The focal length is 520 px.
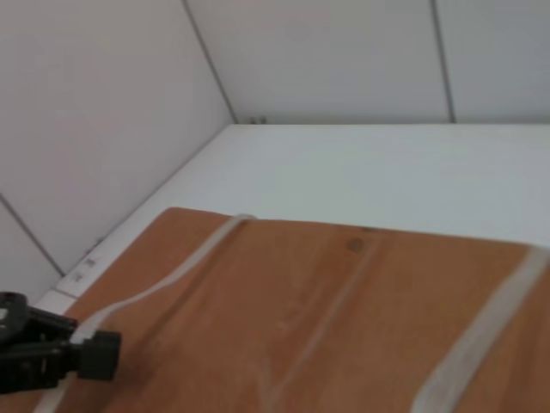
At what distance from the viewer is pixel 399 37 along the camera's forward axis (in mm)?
685

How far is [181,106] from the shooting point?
3.015ft

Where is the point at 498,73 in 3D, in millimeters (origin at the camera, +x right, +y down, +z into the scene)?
(261, -160, 628)

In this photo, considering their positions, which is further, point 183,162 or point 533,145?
point 183,162

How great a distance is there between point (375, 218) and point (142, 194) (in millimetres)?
439

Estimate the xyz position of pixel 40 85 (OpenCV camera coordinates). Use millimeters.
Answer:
(-334, -170, 732)

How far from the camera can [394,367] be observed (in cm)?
42.7

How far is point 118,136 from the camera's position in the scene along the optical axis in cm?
83.3

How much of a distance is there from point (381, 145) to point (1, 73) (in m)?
0.520

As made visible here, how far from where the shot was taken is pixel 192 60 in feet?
3.028

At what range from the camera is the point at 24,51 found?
709 mm

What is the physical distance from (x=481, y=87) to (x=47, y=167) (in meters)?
0.601

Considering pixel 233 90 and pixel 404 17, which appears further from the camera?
pixel 233 90

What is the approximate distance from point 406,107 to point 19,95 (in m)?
0.536

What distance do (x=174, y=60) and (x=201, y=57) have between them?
6.1 centimetres

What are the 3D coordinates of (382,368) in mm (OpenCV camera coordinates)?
(84, 132, 430)

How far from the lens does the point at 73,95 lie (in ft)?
2.523

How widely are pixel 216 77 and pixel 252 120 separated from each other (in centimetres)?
10.2

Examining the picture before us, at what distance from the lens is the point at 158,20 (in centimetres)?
86.0

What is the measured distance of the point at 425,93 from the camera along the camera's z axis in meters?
0.713
